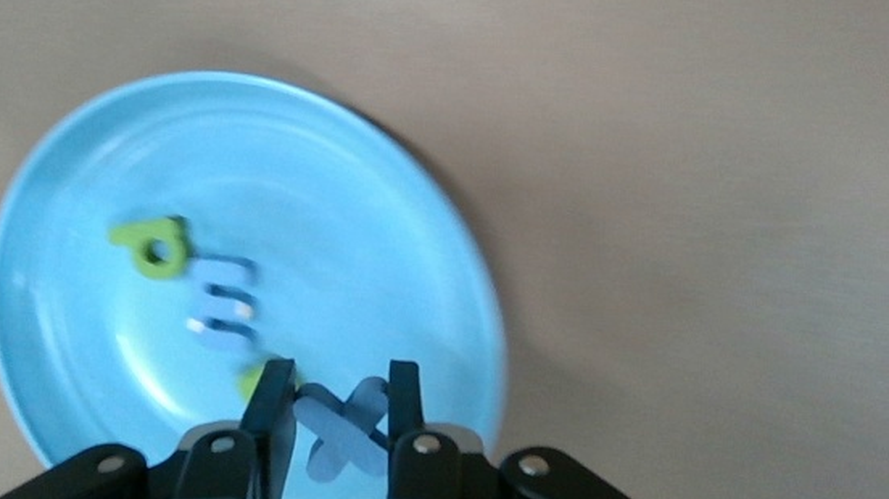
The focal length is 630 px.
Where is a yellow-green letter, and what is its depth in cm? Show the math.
Location: (150, 245)
Edge pixels: (146, 219), (157, 279)
Apparent size = √((157 - 146)² + (279 - 219)²) = 61 px
Real size ≈ 2.4 cm
Depth = focal length · real size / apparent size = 630 · 2.4 / 61 = 24.8 cm
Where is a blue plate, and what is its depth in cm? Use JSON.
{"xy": [70, 193], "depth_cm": 23.5}
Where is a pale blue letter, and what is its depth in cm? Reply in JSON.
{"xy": [221, 303], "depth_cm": 23.6}
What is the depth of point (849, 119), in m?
0.19
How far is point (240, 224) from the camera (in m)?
0.23
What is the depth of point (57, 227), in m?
0.24
